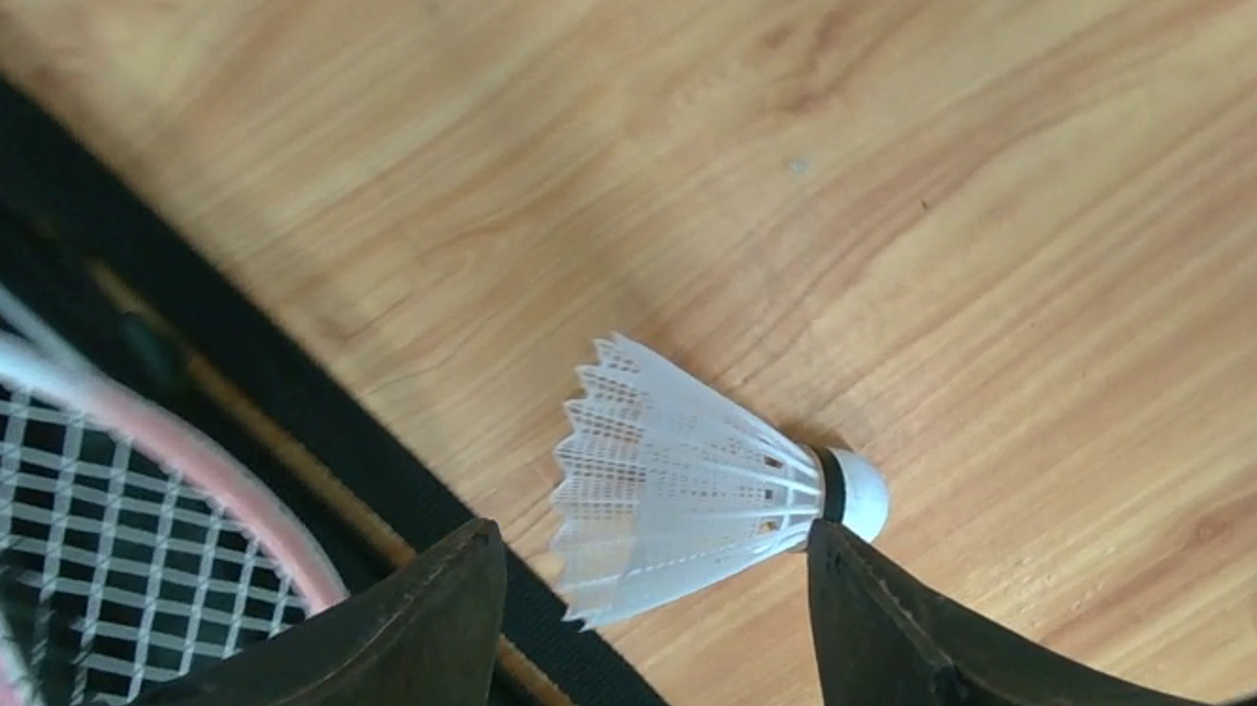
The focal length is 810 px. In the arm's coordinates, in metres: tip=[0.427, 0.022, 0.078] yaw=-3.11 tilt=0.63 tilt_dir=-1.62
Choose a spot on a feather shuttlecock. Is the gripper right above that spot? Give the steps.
Feather shuttlecock: at (690, 497)
Going straight down, the gripper lands at: (623, 469)
Error right in the picture ≈ 0.016 m
Error up in the picture ≈ -0.006 m
Picture right, in the arm's axes = (cos(yaw), sin(yaw)) = (cos(-3.11), sin(-3.11)) = (-1.000, -0.032)
Picture up, in the arm's axes = (-sin(yaw), cos(yaw)) = (0.032, -1.000)
Move = error right × picture right + error up × picture up = 0.016 × (-1.000, -0.032) + (-0.006) × (0.032, -1.000) = (-0.016, 0.005) m
Goal = tip + move = (0.427, 0.022) + (-0.016, 0.005) = (0.411, 0.027) m
Distance to move = √((-0.016)² + 0.005²) = 0.017 m
Lined up (within 0.02 m)? 0.017 < 0.02, so yes
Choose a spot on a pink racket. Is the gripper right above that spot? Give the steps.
Pink racket: at (91, 558)
Going straight down, the gripper lands at: (623, 469)
Error right in the picture ≈ -0.115 m
Error up in the picture ≈ -0.011 m
Picture right, in the arm's axes = (cos(yaw), sin(yaw)) = (cos(-3.11), sin(-3.11)) = (-1.000, -0.032)
Picture up, in the arm's axes = (-sin(yaw), cos(yaw)) = (0.032, -1.000)
Move = error right × picture right + error up × picture up = -0.115 × (-1.000, -0.032) + (-0.011) × (0.032, -1.000) = (0.115, 0.015) m
Goal = tip + move = (0.427, 0.022) + (0.115, 0.015) = (0.542, 0.037) m
Distance to move = √(0.115² + 0.015²) = 0.116 m
Lined up (within 0.02 m)? 0.116 ≥ 0.02, so no
